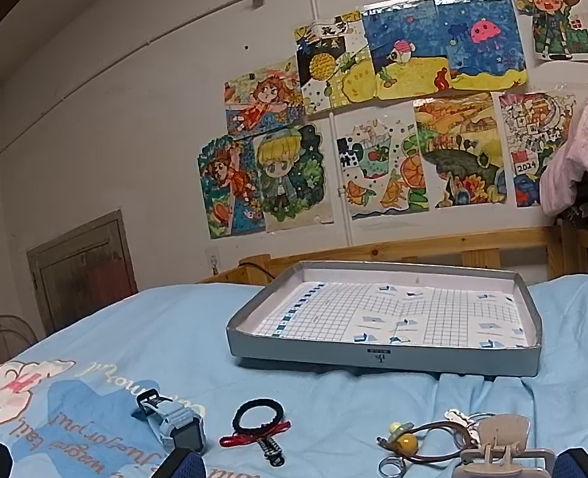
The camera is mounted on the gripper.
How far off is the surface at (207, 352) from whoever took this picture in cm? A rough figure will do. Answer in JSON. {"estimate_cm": 49}
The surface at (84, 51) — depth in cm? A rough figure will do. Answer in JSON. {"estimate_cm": 179}
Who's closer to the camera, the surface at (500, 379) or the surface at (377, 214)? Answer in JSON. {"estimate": "surface at (500, 379)"}
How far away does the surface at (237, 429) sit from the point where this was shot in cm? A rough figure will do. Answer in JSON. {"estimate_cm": 35}
